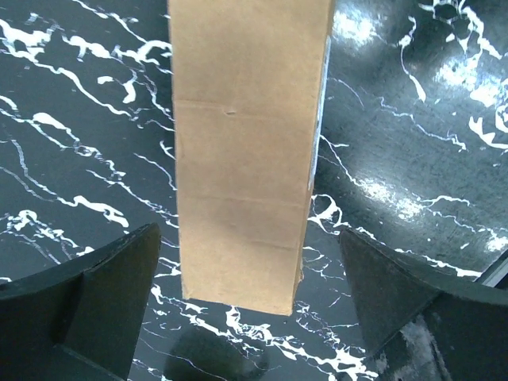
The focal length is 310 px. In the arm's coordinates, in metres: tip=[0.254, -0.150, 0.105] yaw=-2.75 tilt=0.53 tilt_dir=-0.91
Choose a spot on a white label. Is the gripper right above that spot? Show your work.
White label: at (313, 168)
Spot straight below the gripper: (257, 215)
Gap right in the image ≈ 0.028 m
Gap up in the image ≈ 0.026 m
Image right, in the arm's axes = (cos(yaw), sin(yaw)) = (cos(-2.75), sin(-2.75)) = (-0.924, -0.382)
Image up, in the arm's axes = (-sin(yaw), cos(yaw)) = (0.382, -0.924)
Move = gap right * image right + gap up * image up = 0.028 * (-0.924, -0.382) + 0.026 * (0.382, -0.924) = (-0.016, -0.035) m
Goal = tip + move = (0.254, -0.150) + (-0.016, -0.035) = (0.238, -0.185) m
Length of the move = sqrt((-0.016)^2 + (-0.035)^2) = 0.038 m
Lined up (within 0.02 m)? 0.038 >= 0.02, so no
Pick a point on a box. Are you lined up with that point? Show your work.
Box: at (251, 57)
Spot straight below the gripper: (257, 215)
Gap right in the image ≈ -0.004 m
Gap up in the image ≈ 0.079 m
Image right, in the arm's axes = (cos(yaw), sin(yaw)) = (cos(-2.75), sin(-2.75)) = (-0.924, -0.382)
Image up, in the arm's axes = (-sin(yaw), cos(yaw)) = (0.382, -0.924)
Move = gap right * image right + gap up * image up = -0.004 * (-0.924, -0.382) + 0.079 * (0.382, -0.924) = (0.034, -0.071) m
Goal = tip + move = (0.254, -0.150) + (0.034, -0.071) = (0.288, -0.221) m
Length of the move = sqrt(0.034^2 + (-0.071)^2) = 0.079 m
Lined up (within 0.02 m)? 0.079 >= 0.02, so no
